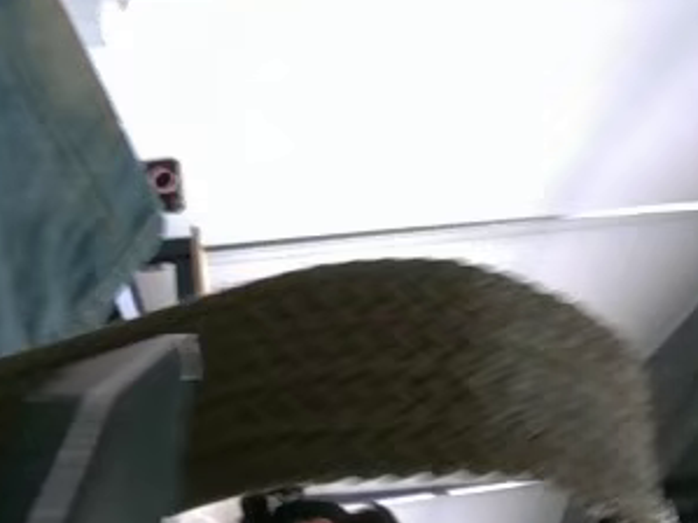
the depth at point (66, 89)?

43.2 centimetres.

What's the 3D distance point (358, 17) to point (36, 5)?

124.2 centimetres.

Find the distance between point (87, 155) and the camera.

45.5 centimetres.

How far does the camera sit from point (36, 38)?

40.5 centimetres.

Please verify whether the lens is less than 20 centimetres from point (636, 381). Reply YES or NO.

YES.

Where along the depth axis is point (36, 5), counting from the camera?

40.2 centimetres.

